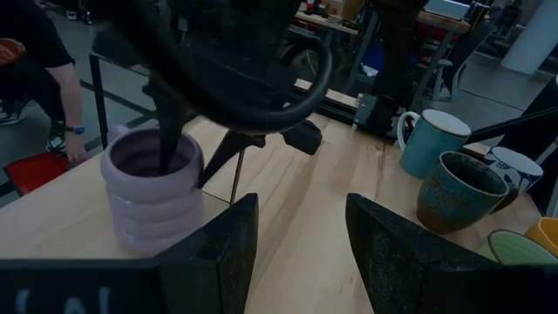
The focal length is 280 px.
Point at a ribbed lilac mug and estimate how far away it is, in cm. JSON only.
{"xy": [155, 201], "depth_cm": 23.3}
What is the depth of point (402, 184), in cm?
55.3
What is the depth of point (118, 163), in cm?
25.2
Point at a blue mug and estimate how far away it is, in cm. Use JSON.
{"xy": [440, 133], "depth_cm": 51.2}
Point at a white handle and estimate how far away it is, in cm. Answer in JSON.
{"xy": [410, 113], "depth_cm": 61.8}
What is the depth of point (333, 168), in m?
0.548
